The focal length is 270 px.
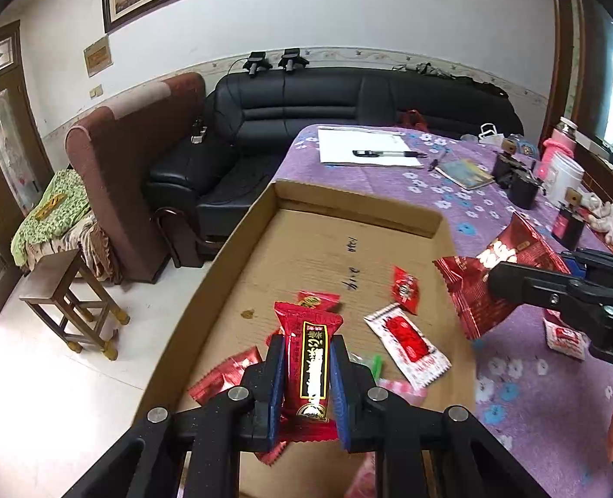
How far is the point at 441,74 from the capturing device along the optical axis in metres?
1.167

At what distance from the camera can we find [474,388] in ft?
0.437

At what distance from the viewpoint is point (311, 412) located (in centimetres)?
9.3

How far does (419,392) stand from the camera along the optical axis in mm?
158

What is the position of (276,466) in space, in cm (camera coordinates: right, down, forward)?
(-1.9, 13.8, 12.8)

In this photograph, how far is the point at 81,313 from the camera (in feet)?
3.385

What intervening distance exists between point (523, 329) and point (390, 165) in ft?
1.126

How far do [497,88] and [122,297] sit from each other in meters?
2.535

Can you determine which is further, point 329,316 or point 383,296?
point 383,296

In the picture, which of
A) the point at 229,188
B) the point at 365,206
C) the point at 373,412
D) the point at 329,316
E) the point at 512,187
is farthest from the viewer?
the point at 229,188

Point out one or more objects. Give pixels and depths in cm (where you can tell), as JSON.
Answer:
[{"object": "white tub", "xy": [562, 177]}, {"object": "cardboard tray", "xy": [353, 216], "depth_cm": 30.8}, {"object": "long red snack bar", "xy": [309, 363], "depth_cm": 10.4}, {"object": "stool", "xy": [71, 294]}]

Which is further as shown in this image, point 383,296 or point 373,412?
point 383,296

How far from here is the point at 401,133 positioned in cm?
57.1

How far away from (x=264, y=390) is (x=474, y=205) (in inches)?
16.21

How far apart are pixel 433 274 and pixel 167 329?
3.889ft

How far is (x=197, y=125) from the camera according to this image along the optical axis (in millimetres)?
1279

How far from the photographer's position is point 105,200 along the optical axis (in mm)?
875

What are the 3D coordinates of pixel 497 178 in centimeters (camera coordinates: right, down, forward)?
(37.5, -14.9, 41.3)
